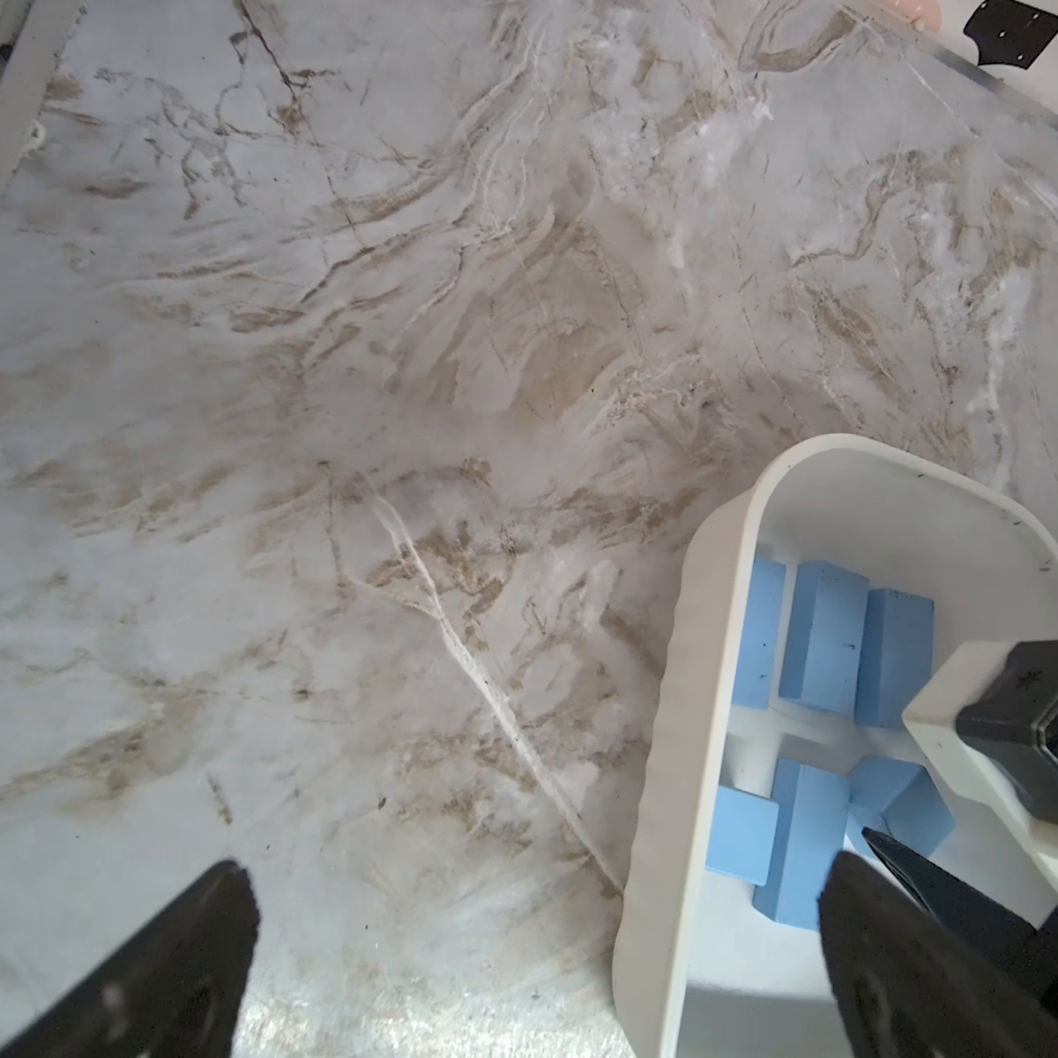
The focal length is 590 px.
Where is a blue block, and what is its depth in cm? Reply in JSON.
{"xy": [825, 622], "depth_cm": 26.3}
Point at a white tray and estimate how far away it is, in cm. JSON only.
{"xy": [719, 982], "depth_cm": 24.3}
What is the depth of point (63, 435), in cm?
20.9
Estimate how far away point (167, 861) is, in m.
0.201
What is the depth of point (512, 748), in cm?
23.5
